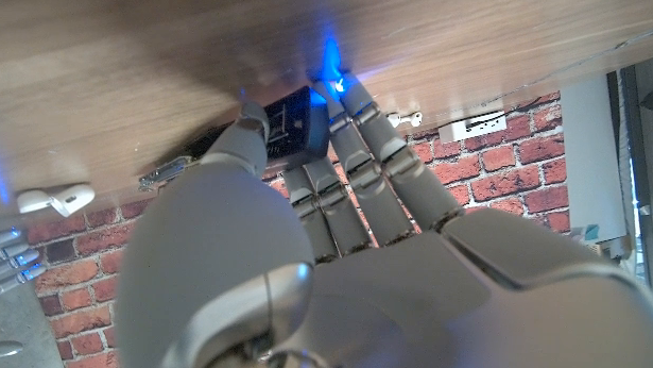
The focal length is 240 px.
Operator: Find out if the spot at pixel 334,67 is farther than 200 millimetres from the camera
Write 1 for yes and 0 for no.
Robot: 0
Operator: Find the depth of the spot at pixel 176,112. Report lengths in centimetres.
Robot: It's 12.8 centimetres away.
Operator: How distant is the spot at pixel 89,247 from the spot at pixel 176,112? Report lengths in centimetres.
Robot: approx 85.0 centimetres
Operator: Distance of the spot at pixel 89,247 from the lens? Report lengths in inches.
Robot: The depth is 26.3 inches.
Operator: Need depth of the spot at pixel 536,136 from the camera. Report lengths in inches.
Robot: I'd say 26.7 inches.
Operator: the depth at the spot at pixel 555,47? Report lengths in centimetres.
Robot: Roughly 19.1 centimetres.
